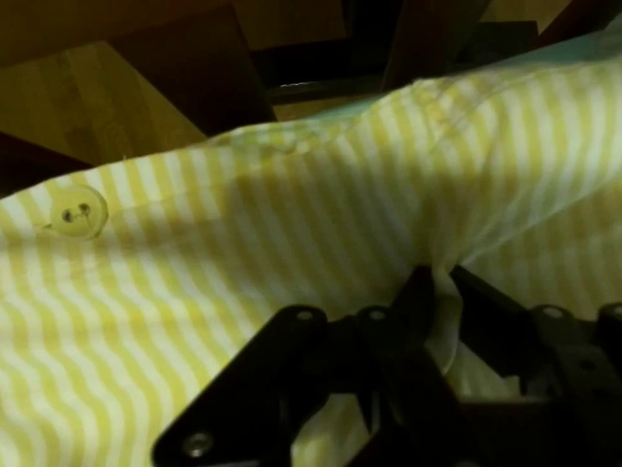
In camera coordinates, pixel column 460, row 113 has a depth of 156 mm.
Ranking pixel column 549, row 318 and pixel column 621, row 86 by depth, the farther comes out as pixel column 621, row 86.
The vector from pixel column 23, row 249 to pixel column 549, row 318 has a length of 157 mm.
The distance of pixel column 460, row 113 from pixel column 477, row 177 is about 23 mm.
